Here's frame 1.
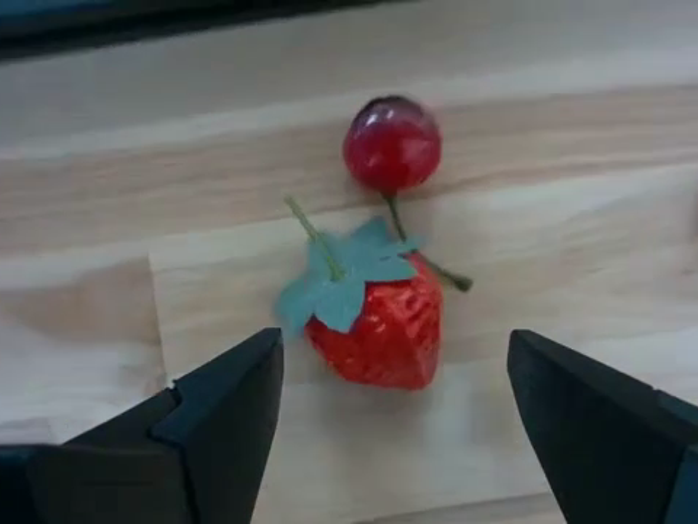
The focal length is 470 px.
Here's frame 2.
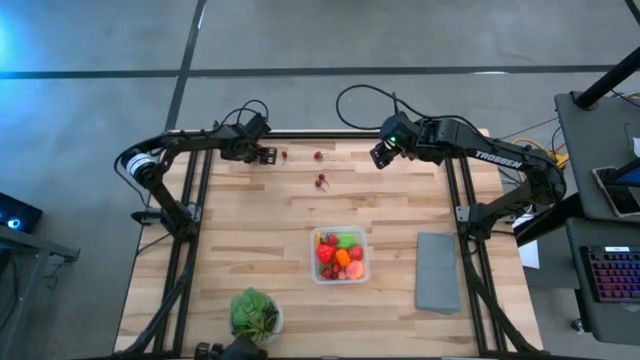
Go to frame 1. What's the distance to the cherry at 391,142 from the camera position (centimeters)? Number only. 10.9
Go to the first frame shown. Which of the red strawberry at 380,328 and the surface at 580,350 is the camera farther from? surface at 580,350
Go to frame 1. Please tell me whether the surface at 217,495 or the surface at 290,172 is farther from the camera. surface at 290,172
